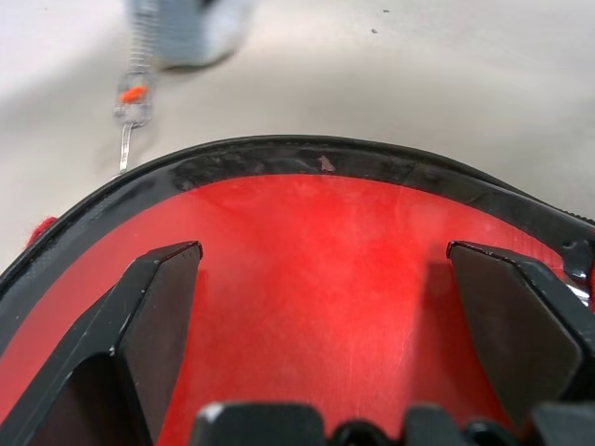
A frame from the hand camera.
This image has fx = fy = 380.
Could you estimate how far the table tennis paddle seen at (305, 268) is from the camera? About 0.111 m.
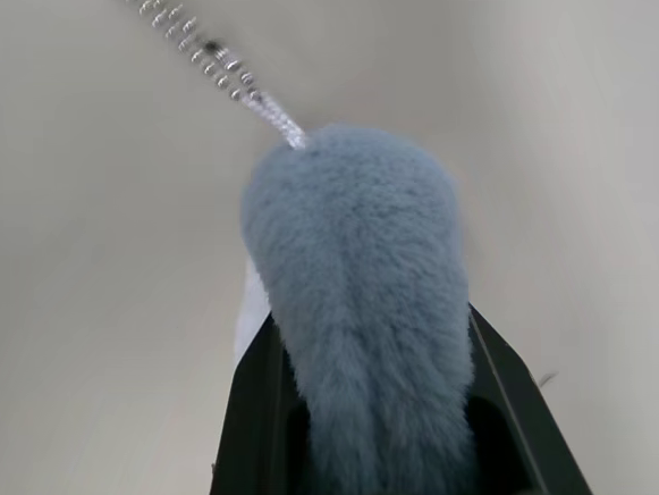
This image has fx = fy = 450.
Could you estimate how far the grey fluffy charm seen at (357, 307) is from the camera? About 0.065 m.
